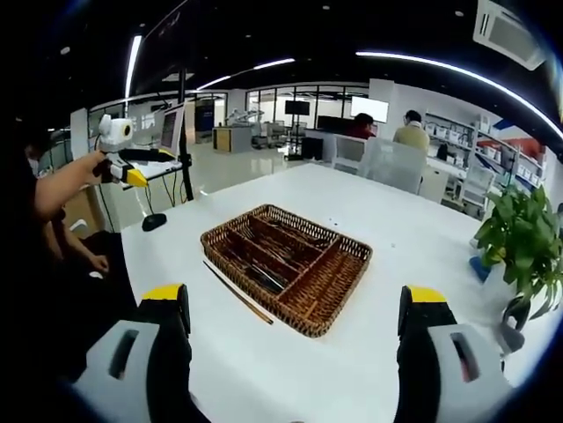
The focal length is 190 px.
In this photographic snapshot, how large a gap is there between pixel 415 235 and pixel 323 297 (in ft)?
1.424

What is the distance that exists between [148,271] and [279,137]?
6097mm

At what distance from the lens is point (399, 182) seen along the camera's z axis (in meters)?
1.021

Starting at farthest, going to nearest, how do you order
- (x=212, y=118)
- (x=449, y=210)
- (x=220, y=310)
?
(x=212, y=118) → (x=449, y=210) → (x=220, y=310)

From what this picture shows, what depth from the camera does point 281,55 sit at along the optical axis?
3519 mm

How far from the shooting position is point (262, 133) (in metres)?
5.830

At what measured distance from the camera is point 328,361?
218 mm

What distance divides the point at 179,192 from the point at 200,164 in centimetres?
171.2

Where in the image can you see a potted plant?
[520, 242]

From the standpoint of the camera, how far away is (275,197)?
76.0cm

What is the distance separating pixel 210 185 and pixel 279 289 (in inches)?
123.77

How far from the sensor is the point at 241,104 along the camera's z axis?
580.5 cm

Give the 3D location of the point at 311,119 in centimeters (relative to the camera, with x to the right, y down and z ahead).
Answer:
(68.9, -289.5, 579.6)

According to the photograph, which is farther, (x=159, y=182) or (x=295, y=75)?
(x=295, y=75)

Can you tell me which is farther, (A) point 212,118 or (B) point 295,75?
(A) point 212,118

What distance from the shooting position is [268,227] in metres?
0.497

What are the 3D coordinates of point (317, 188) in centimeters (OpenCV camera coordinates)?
(12.2, -8.1, 87.6)

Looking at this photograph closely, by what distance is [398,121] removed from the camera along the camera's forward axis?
4145 millimetres
